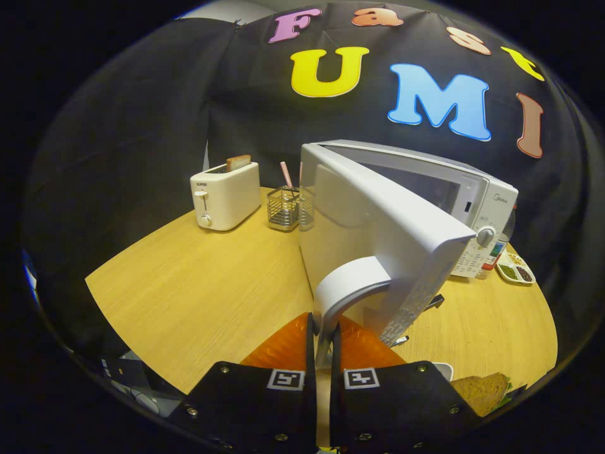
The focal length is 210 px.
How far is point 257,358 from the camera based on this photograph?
0.08 metres

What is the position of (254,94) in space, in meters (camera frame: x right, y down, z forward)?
(-0.225, -0.657, 0.705)

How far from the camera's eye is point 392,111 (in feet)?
1.77

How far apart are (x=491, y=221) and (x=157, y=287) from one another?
0.67 metres

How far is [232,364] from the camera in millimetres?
68

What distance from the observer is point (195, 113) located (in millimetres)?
757

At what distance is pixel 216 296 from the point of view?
34.1 cm

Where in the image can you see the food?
[486, 391]

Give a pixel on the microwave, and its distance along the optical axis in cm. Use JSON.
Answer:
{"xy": [456, 188], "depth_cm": 28.3}

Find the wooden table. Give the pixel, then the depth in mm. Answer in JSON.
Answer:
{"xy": [198, 297], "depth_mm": 334}

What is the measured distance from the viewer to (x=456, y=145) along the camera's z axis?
48.0 centimetres

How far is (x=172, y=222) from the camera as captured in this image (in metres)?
0.59

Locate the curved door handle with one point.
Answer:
(350,283)

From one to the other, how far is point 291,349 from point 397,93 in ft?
2.57

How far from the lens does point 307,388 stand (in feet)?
0.19

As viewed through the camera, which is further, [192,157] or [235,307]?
[192,157]

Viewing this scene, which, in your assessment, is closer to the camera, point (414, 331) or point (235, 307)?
point (414, 331)

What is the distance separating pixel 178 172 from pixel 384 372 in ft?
3.48

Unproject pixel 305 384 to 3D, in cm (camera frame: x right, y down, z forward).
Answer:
(-0.1, 7.3, 6.0)

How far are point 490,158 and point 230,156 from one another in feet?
3.54

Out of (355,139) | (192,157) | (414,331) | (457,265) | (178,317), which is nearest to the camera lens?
(414,331)
